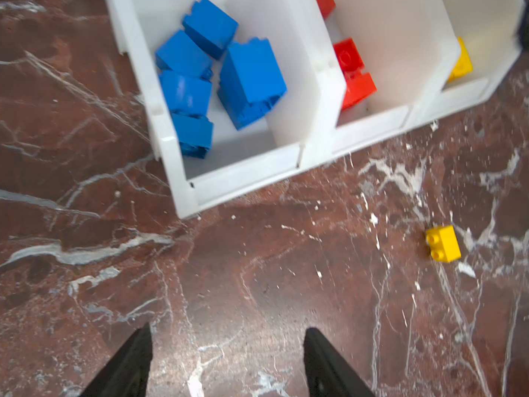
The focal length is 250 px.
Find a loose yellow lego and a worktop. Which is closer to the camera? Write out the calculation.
Loose yellow lego: pixel (443, 243), depth ≈ 26.0 cm
Worktop: pixel (25, 248), depth ≈ 18.3 cm
Compare the depths: 18.3 < 26.0
Closer: worktop
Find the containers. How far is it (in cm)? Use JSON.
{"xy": [242, 178], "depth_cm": 19.0}
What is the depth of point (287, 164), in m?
0.202
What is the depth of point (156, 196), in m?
0.211
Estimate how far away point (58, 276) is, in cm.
18.6
